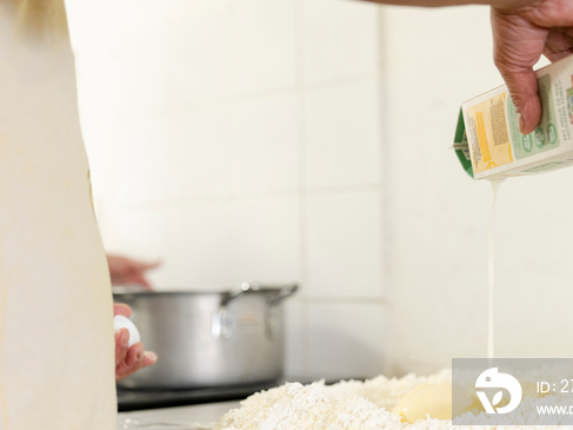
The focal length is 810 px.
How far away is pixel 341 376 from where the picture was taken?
4.36 ft

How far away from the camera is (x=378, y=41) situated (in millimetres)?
1334

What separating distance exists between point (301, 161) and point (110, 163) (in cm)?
55

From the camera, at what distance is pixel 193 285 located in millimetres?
1615

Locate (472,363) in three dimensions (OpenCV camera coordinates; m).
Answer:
(0.26, 0.21, 1.16)

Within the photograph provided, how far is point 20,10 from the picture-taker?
20.4 inches

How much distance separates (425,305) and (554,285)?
0.72ft

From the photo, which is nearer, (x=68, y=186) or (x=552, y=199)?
(x=68, y=186)

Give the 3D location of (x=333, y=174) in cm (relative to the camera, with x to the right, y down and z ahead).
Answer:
(8, -7, 138)

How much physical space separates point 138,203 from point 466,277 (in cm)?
80

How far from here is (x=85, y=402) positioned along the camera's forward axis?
0.52m

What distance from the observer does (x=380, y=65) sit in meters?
1.33

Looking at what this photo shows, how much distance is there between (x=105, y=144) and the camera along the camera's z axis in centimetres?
180

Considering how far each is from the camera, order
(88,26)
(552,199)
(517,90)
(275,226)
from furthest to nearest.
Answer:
1. (88,26)
2. (275,226)
3. (552,199)
4. (517,90)

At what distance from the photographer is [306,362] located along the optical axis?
1413 mm

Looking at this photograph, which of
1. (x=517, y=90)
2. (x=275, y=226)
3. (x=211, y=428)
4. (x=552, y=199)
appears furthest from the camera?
(x=275, y=226)

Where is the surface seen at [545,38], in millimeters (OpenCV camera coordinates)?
(196, -133, 621)

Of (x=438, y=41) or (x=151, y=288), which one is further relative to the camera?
(x=151, y=288)

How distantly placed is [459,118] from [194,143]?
87 centimetres

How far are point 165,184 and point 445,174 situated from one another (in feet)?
2.19

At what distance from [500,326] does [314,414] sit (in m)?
0.50

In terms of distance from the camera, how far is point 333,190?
54.3 inches
